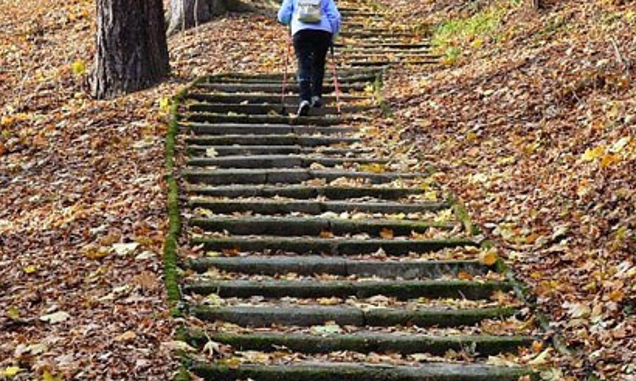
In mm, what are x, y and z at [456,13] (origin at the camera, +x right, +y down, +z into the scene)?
(2314, -2969, 17823)

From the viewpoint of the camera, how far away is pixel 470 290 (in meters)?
7.97

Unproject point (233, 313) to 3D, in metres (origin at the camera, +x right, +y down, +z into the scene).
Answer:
(-0.59, 0.85, 7.37)

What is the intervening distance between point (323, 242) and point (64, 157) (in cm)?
344

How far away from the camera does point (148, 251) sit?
27.0 ft

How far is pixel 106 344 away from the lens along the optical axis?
661cm

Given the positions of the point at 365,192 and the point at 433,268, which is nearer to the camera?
the point at 433,268

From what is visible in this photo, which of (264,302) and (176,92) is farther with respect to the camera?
(176,92)

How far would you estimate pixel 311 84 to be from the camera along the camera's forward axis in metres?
12.5

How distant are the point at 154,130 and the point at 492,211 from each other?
388 cm

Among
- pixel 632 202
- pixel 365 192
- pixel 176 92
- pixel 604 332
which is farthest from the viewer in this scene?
pixel 176 92

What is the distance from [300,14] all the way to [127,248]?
4.77 meters

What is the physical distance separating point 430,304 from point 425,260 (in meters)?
0.59

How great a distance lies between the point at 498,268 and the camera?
8.26m

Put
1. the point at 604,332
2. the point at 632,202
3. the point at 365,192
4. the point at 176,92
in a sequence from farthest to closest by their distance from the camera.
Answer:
the point at 176,92
the point at 365,192
the point at 632,202
the point at 604,332

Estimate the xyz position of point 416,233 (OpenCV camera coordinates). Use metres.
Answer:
(0.84, 0.36, 9.24)

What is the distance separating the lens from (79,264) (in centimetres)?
815

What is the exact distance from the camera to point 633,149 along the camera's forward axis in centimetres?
914

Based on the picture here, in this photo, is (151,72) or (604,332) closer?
(604,332)

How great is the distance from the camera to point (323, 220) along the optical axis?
364 inches

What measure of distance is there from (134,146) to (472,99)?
4094 mm

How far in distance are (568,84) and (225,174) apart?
380cm

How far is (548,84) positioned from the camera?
38.9 feet
